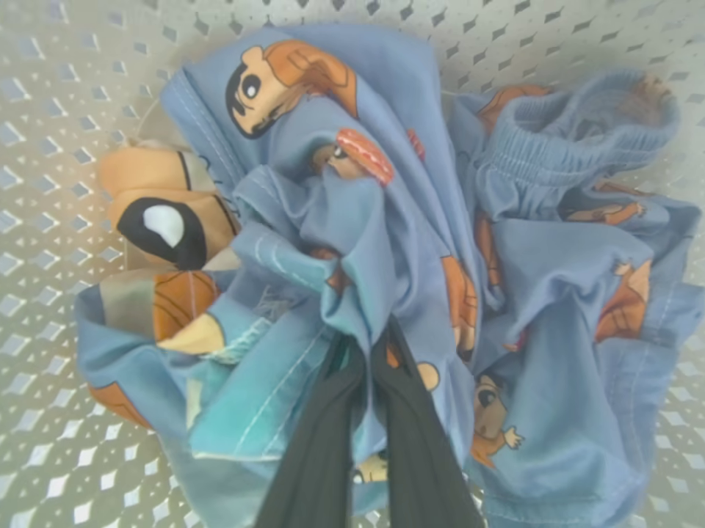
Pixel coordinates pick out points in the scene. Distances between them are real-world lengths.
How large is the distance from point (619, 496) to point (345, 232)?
99 millimetres

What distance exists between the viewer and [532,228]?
98mm

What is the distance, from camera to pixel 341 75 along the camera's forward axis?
3.61 inches

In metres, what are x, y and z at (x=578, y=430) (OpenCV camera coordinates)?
(0.057, 0.043, 0.088)

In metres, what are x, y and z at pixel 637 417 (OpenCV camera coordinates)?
(0.080, 0.044, 0.097)

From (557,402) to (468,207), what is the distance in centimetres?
5.9

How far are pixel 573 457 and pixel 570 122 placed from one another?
93 millimetres

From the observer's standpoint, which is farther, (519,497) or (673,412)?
(673,412)

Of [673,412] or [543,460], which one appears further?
[673,412]

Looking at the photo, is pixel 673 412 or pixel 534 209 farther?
pixel 673 412

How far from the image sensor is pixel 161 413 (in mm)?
112

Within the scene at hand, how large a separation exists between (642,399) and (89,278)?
0.201 meters

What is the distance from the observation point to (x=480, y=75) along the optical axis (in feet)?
0.455

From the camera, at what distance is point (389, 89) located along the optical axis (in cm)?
9.8

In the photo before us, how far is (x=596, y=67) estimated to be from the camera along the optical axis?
125 millimetres

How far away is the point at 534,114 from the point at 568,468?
0.101 m

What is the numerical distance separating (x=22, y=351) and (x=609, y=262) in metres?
0.184

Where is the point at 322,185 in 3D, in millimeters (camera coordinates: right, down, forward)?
(-8, -20, 92)

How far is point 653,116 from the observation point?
0.106m

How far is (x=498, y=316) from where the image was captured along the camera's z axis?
4.03 inches

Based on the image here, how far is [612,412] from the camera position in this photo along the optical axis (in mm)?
90
